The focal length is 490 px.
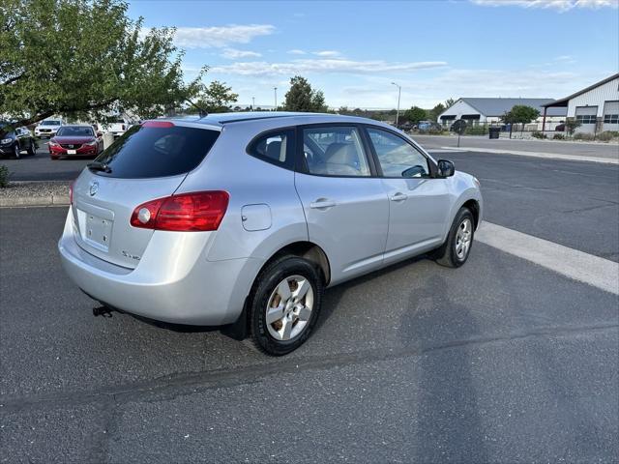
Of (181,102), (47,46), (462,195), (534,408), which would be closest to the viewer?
(534,408)

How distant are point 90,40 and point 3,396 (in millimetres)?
7876

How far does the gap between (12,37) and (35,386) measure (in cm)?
784

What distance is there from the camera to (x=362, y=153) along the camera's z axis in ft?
13.9

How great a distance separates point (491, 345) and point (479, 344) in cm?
10

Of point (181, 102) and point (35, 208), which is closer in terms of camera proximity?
point (35, 208)

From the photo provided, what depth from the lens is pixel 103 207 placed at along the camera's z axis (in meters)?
3.29

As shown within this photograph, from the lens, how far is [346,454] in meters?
2.58

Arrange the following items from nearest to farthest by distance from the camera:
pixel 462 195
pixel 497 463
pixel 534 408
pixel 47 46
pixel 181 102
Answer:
1. pixel 497 463
2. pixel 534 408
3. pixel 462 195
4. pixel 47 46
5. pixel 181 102

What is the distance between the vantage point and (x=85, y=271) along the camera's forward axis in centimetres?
337

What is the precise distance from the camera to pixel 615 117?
60.4 m

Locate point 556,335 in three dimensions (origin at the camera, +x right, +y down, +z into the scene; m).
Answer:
(2.03, 0.85, 4.02)

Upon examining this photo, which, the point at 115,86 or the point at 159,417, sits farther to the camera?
the point at 115,86

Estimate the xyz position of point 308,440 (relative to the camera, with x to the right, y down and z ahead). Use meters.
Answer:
(-0.01, 1.15, 2.70)

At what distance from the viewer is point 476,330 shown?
4.11 metres

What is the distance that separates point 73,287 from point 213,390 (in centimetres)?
248

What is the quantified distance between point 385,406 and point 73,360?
7.22ft

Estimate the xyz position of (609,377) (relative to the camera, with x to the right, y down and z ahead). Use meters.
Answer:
(2.08, 1.01, 3.40)

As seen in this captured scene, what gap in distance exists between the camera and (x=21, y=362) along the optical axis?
11.3 ft

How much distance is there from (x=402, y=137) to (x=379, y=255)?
124 cm

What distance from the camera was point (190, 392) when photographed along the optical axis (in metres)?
3.14

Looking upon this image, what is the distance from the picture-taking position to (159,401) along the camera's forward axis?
3.03m

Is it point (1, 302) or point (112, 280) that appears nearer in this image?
point (112, 280)
